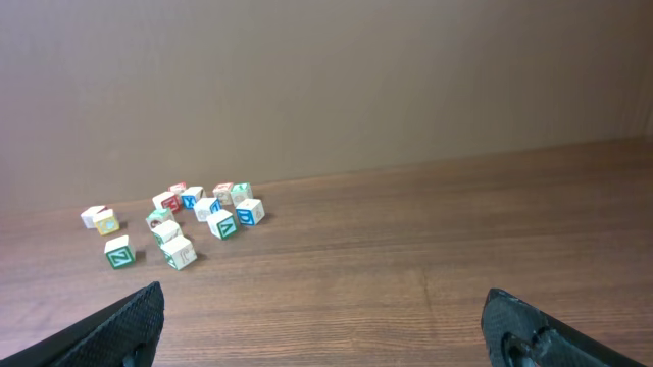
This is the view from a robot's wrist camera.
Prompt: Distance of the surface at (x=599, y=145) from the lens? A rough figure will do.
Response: The surface at (x=599, y=145) sits about 0.57 m away.

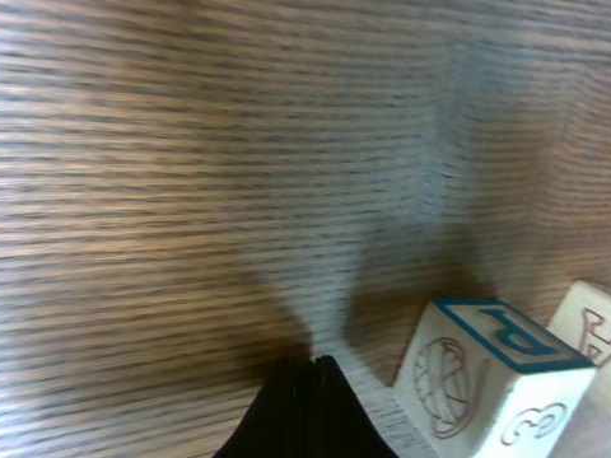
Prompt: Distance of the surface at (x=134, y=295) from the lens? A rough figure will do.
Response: The surface at (x=134, y=295) sits about 0.08 m away.

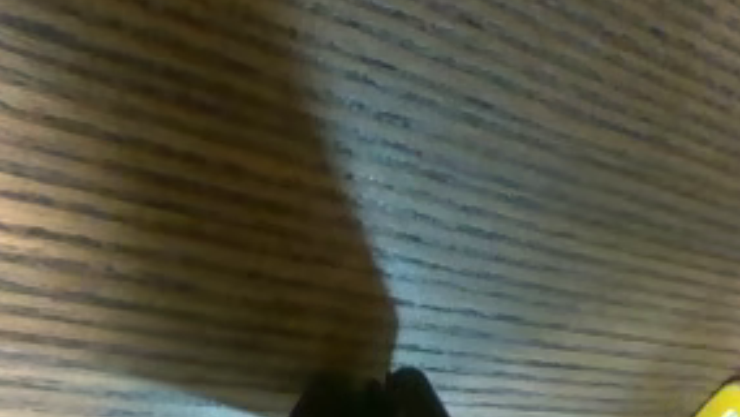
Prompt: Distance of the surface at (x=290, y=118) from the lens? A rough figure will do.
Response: The surface at (x=290, y=118) sits about 0.08 m away.

